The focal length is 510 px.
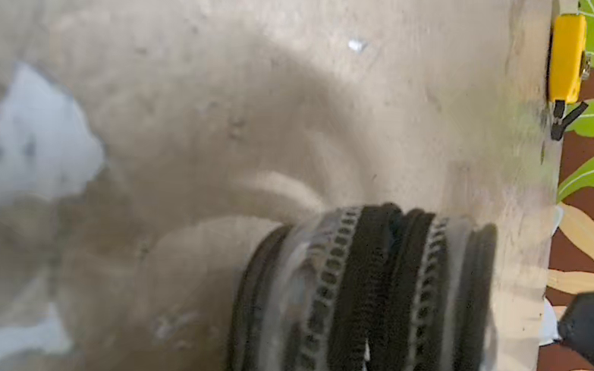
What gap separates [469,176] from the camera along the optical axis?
21.6 centimetres

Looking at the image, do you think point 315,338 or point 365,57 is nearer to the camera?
point 315,338

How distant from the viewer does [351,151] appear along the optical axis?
126 mm

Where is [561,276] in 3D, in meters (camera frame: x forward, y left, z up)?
(0.560, -0.318, -0.101)

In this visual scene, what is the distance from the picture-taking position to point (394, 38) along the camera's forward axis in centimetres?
14.2

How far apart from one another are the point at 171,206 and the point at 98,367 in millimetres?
23

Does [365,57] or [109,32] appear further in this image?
[365,57]

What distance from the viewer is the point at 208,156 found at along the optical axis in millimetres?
88

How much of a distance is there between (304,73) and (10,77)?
55mm

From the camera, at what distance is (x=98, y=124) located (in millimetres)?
72

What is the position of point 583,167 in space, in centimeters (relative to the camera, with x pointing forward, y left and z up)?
(55.9, -33.8, 2.2)

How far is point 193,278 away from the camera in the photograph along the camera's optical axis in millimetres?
86

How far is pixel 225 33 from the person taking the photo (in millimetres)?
90

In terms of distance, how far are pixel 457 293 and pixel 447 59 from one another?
0.12 meters

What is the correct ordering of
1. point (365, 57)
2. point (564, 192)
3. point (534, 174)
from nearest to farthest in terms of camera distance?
point (365, 57), point (534, 174), point (564, 192)

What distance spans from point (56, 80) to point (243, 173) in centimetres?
3.3

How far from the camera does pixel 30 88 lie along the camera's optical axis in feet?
0.22

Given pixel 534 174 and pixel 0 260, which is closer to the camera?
pixel 0 260

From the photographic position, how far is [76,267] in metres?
0.07

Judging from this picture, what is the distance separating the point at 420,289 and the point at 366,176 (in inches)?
2.29

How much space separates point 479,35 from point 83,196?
0.612 ft

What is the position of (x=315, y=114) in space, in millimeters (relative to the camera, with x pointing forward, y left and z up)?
(112, -5, 13)

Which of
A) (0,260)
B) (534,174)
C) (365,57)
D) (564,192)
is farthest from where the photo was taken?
(564,192)
